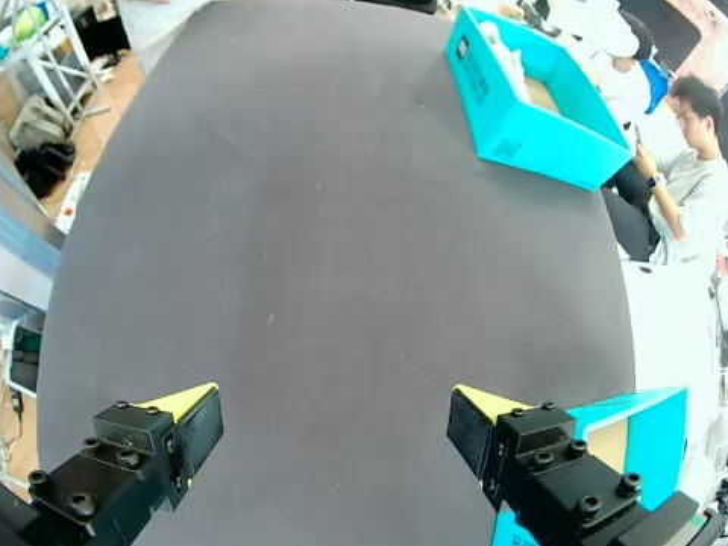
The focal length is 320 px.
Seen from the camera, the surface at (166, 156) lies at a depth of 39.6 centimeters.
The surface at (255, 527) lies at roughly 26.2 centimeters from the camera.
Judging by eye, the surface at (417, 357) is 36.4 centimeters from the camera.
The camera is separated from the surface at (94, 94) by 128.9 centimeters.
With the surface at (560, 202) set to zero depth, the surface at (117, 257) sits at -16.6 centimeters.
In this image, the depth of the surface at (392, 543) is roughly 27.9 centimeters.
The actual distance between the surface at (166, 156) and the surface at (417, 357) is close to 45.8 centimeters.
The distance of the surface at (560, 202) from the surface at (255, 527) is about 68.0 centimeters.
